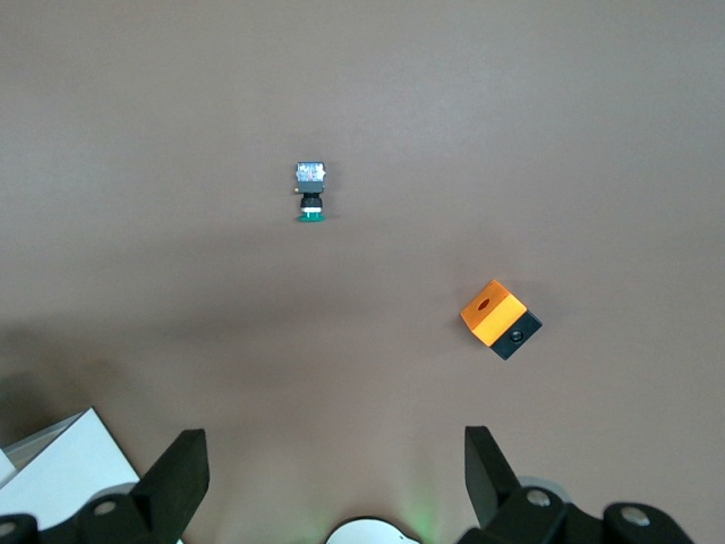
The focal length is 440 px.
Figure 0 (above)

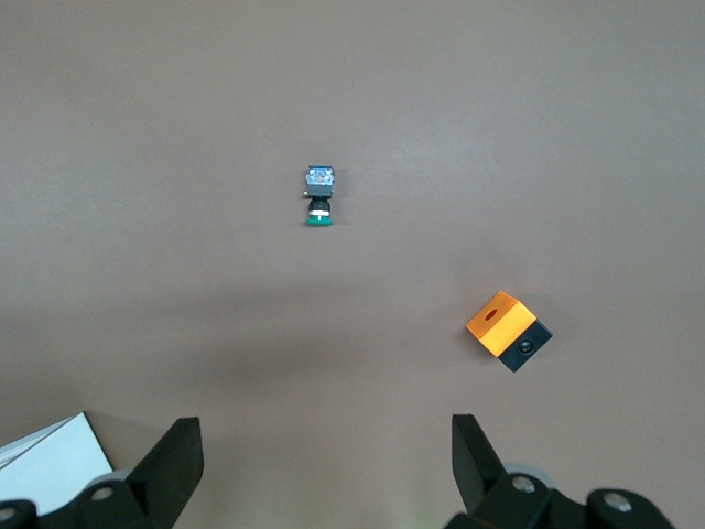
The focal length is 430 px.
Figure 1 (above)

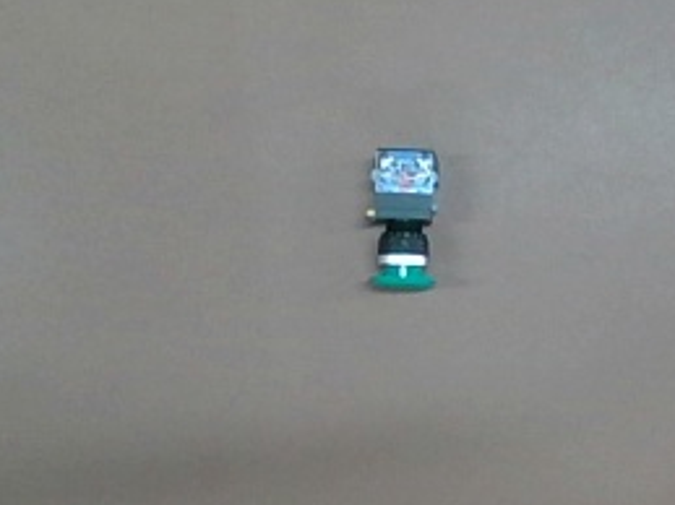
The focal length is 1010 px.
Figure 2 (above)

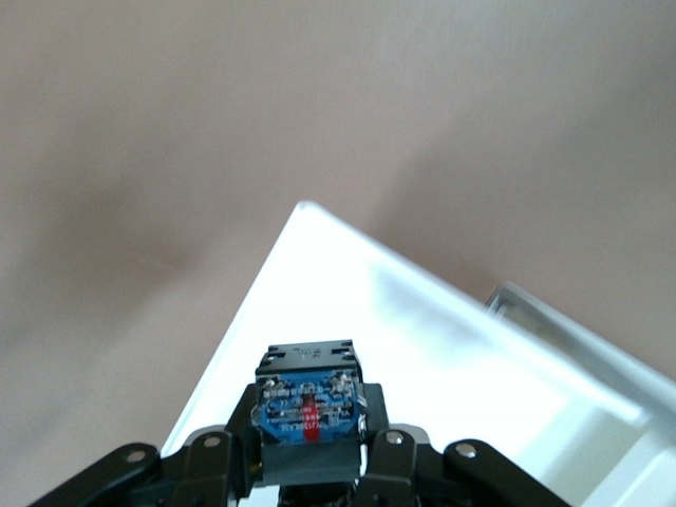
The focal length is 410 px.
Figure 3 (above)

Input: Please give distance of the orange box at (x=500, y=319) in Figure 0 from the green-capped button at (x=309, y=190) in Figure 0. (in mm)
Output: 300
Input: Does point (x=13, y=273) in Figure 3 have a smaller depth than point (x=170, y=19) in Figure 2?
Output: Yes.
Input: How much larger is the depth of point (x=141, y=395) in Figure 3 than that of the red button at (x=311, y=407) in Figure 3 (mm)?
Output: 290
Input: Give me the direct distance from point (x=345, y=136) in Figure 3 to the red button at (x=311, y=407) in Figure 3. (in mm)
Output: 276
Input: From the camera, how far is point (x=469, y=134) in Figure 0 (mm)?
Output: 583
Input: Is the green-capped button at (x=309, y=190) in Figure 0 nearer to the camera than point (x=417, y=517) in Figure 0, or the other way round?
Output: green-capped button at (x=309, y=190) in Figure 0
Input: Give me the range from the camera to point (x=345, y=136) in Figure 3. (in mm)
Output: 357
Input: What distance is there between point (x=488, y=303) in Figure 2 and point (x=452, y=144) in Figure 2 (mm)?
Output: 95
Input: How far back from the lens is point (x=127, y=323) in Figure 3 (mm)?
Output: 403
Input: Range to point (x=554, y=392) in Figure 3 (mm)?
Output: 351
